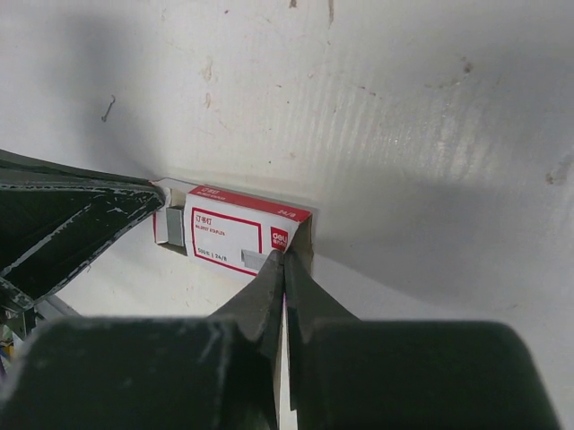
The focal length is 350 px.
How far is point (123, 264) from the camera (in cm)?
24.1
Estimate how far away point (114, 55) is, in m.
0.20
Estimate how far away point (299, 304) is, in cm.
8.8
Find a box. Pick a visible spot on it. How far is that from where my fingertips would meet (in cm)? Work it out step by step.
Where the fingertips would meet: at (285, 258), depth ≈ 14.9 cm
Box: at (228, 230), depth ≈ 16.3 cm
Ahead = object depth - fingertip depth = 16.3 - 14.9 = 1.4 cm
Right of the fingertips ≈ -2.7 cm
Down from the fingertips ≈ -1.1 cm
Straight-line distance = √(ahead² + right² + down²) = √(1.4² + (-2.7)² + (-1.1)²) = 3.2 cm
